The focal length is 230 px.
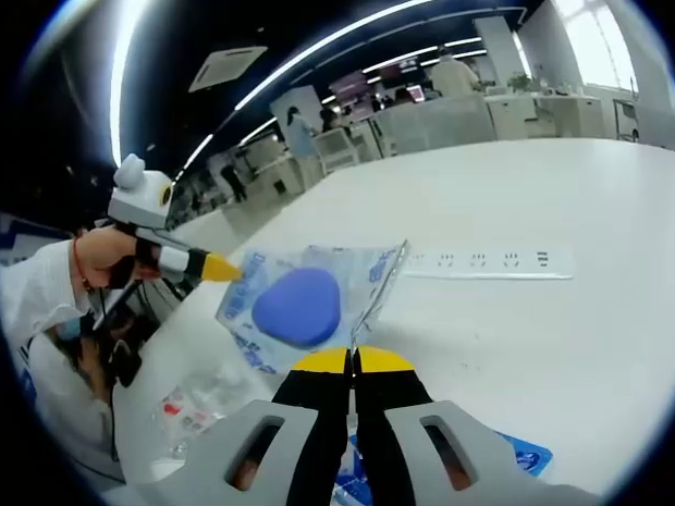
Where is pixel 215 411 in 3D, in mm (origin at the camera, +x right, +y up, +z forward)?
(-152, -196, 202)

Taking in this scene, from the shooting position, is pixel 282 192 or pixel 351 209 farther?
pixel 282 192

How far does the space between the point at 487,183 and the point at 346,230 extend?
0.303 metres

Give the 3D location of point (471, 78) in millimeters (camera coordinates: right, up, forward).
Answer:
(1367, 1780, 1543)

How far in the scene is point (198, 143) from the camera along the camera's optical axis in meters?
4.052

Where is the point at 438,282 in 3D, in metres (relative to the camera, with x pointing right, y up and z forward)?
(0.115, -0.034, 0.245)

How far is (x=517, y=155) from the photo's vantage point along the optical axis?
416 millimetres

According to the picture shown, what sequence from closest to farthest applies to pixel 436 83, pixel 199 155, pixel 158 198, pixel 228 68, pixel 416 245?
pixel 158 198
pixel 416 245
pixel 436 83
pixel 228 68
pixel 199 155

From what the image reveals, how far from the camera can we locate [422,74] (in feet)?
7.246

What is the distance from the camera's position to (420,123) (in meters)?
0.826

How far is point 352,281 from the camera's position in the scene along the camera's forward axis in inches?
6.58

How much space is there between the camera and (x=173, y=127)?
3184 millimetres

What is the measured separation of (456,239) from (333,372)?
0.886 feet

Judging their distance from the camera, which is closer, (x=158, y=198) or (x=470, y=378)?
(x=470, y=378)

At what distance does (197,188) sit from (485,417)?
5517 mm

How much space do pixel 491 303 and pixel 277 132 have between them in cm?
525.8

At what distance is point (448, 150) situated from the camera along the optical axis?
0.641 meters

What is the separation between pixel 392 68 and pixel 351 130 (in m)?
1.128

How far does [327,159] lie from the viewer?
272.8cm

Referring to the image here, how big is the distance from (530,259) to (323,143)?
2798mm

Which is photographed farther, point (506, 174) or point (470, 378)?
point (506, 174)

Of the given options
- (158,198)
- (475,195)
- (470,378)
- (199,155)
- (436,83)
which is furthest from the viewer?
(199,155)

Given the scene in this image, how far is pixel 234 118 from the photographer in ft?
13.431
